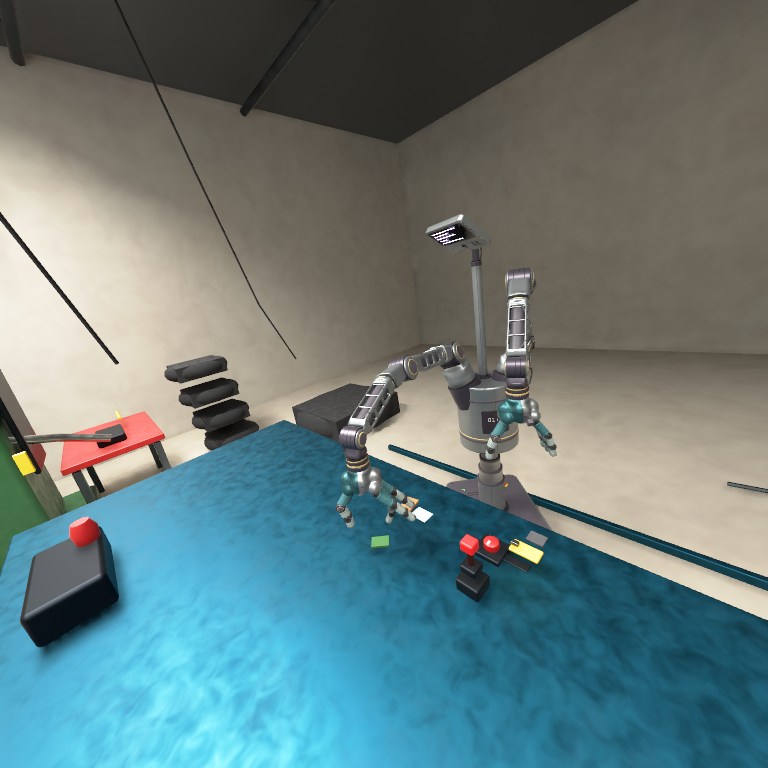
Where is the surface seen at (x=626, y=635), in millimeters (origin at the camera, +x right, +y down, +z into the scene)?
(628, 652, 815)

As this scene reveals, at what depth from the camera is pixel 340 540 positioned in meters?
1.278

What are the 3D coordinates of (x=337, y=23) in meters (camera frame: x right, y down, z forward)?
(-0.580, -4.494, 3.922)

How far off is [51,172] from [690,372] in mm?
8674

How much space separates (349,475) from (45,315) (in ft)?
16.900

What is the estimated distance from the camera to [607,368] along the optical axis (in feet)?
16.336

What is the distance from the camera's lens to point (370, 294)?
7.576m

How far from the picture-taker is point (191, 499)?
5.680ft

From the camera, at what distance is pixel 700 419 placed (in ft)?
10.563

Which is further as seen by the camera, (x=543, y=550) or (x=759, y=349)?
(x=759, y=349)

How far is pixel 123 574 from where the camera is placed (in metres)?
1.285

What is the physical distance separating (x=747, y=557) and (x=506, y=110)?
23.891ft

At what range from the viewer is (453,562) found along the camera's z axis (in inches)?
43.30

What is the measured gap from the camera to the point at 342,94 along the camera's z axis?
5.358 metres

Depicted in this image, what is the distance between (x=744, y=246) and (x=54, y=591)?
744.0 centimetres

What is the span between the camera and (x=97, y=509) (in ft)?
5.849

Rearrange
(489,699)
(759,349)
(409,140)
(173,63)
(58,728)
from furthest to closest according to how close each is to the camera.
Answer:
(409,140)
(759,349)
(173,63)
(58,728)
(489,699)

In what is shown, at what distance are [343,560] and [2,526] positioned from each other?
2.848 metres

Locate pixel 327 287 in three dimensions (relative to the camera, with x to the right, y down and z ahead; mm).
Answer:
(-1209, -2064, 6730)

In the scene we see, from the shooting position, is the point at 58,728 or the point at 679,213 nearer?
the point at 58,728

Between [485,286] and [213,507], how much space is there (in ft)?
23.075

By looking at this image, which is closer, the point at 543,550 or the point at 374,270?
the point at 543,550

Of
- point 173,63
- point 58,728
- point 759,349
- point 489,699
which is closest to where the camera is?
point 489,699
